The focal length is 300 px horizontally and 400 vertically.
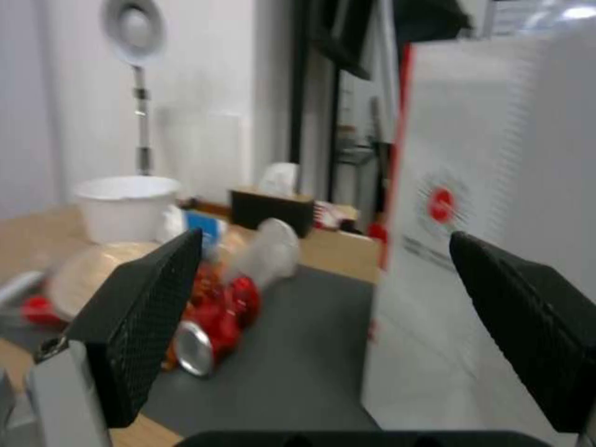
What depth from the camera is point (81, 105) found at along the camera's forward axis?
1068 millimetres

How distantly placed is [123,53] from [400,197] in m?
0.696

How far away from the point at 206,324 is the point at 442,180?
0.945 feet

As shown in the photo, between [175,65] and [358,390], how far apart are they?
889 millimetres

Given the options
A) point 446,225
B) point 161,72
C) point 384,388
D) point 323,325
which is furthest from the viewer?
point 161,72

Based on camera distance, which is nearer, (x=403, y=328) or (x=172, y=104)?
(x=403, y=328)

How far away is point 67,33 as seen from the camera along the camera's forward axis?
102.3cm

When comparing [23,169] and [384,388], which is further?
[23,169]

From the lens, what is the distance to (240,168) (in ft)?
3.023

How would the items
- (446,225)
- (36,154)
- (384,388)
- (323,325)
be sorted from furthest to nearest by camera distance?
(36,154) > (323,325) > (384,388) > (446,225)

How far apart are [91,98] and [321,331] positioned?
3.539ft

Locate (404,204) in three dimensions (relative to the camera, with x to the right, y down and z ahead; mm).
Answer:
(89, -12, 256)

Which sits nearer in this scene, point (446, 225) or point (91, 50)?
point (446, 225)

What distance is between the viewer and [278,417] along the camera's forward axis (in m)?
0.302

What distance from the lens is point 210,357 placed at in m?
0.344

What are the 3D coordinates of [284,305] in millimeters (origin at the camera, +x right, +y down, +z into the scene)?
(-24, 98, 484)

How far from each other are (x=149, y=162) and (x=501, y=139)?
3.289 ft

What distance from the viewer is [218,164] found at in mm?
879

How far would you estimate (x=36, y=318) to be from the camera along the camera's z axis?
0.398 metres

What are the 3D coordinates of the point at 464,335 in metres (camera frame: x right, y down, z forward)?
(0.119, 0.061, 0.216)

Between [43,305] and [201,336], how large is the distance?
0.242 m

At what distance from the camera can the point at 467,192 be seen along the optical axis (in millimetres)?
214

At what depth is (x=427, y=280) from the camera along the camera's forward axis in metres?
0.239
